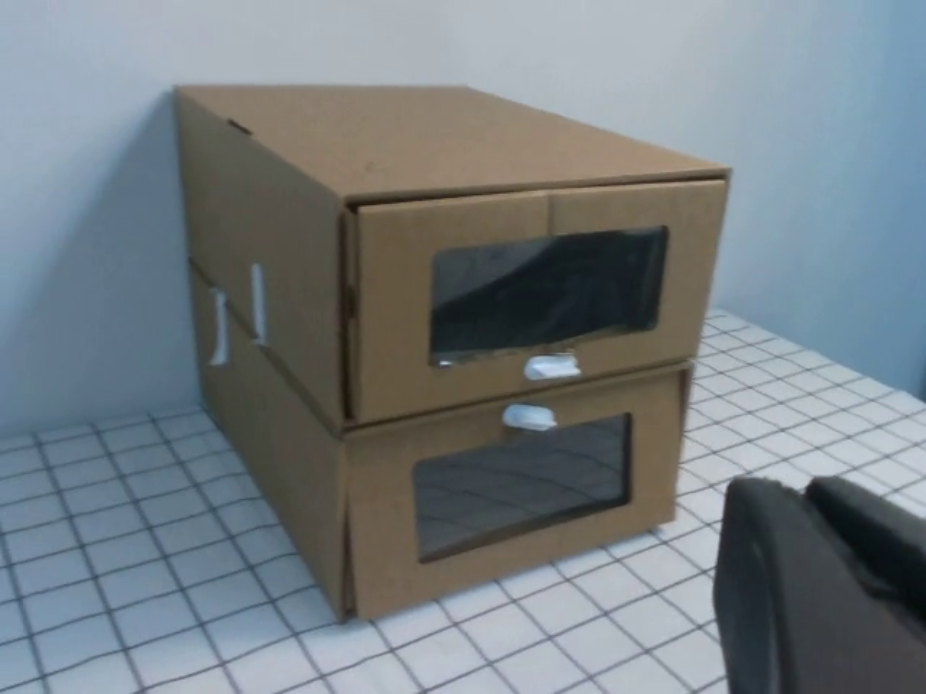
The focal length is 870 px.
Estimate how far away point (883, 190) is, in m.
1.117
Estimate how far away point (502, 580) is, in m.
0.586
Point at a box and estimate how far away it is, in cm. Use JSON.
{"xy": [426, 249], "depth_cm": 46.3}
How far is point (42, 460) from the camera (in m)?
0.677
